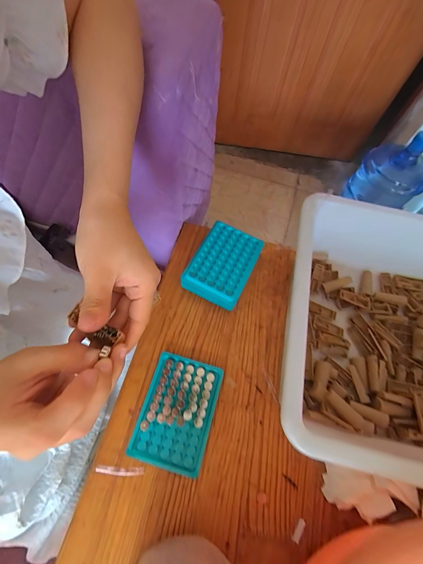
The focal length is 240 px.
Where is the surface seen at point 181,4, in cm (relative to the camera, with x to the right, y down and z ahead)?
(-4.0, -36.3, 31.1)

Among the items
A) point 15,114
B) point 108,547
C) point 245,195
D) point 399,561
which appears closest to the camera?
point 399,561

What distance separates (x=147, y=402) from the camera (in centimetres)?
32.5

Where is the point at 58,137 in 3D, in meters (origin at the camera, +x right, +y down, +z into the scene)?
(-0.210, -0.199, 0.327)

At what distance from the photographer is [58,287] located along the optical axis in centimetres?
29.3

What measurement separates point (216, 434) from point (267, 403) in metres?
0.082

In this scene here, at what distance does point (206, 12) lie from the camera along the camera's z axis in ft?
1.020

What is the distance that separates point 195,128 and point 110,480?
481mm

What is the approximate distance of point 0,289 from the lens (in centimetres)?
21.5

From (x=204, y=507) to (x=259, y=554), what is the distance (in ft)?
0.249

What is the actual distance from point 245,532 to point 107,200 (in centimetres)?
39.1

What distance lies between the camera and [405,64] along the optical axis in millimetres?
781

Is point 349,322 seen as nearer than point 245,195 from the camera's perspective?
Yes

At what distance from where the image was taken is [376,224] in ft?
1.159

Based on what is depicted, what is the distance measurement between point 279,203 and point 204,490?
1.109m

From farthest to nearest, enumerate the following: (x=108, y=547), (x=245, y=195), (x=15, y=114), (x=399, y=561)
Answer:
(x=245, y=195)
(x=15, y=114)
(x=108, y=547)
(x=399, y=561)

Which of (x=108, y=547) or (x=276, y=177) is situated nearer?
(x=108, y=547)

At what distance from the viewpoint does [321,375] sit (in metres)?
0.320

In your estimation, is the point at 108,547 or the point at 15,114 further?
the point at 15,114

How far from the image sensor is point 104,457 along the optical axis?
0.302 m

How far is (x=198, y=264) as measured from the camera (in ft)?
1.239

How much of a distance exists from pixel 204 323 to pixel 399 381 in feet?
0.951

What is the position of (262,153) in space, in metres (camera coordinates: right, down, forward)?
(0.279, -0.703, 1.304)
